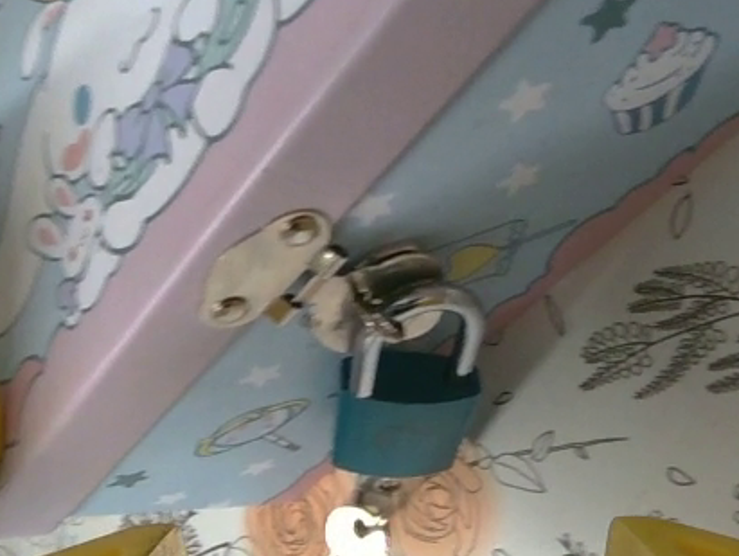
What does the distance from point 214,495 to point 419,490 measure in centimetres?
4.4

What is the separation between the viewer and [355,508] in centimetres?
15.4

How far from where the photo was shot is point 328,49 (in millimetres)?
73

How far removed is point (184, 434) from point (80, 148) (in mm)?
50

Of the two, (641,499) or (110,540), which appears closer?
(110,540)

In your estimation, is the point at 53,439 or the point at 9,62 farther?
the point at 9,62

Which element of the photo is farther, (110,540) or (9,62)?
(9,62)

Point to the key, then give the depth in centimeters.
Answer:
(349,549), 15.7 centimeters

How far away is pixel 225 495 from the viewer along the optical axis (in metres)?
0.153

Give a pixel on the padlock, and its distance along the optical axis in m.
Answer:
(407,405), 0.115 m

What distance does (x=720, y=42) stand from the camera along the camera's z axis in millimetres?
94

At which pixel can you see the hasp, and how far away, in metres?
(267, 265), 0.091 metres

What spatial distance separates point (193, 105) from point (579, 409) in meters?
0.084

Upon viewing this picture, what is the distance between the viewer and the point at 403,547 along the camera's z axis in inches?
5.81

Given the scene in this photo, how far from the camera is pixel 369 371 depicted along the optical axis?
0.112 meters

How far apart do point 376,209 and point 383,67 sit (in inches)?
0.88

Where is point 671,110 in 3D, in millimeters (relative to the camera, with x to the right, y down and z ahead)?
(44, -25, 102)

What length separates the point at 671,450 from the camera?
0.371 ft

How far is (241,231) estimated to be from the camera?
8.5 centimetres

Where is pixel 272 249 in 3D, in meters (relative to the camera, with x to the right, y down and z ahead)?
(-0.012, -0.004, 0.089)
